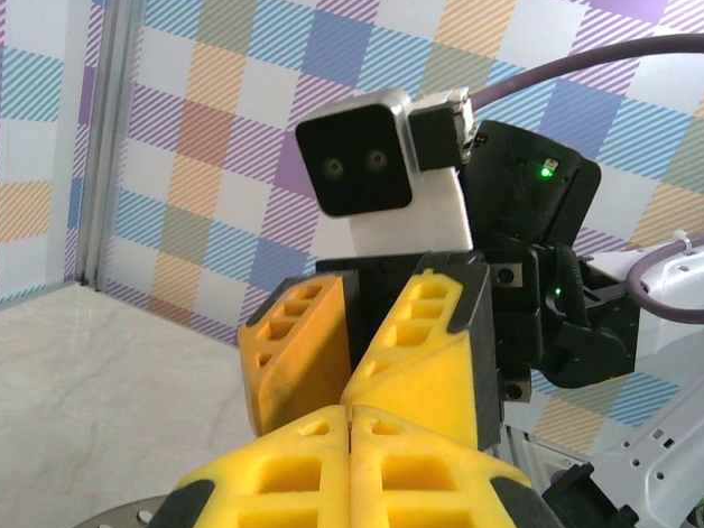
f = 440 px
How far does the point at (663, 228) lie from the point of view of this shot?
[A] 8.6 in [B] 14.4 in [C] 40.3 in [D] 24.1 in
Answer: [D] 24.1 in
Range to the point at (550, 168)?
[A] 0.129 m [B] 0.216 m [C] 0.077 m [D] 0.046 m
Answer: [B] 0.216 m
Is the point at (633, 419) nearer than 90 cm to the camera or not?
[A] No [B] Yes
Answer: [B] Yes
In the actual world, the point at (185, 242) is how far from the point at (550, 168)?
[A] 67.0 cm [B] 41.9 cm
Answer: [A] 67.0 cm
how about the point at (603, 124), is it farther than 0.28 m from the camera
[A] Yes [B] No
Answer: [A] Yes
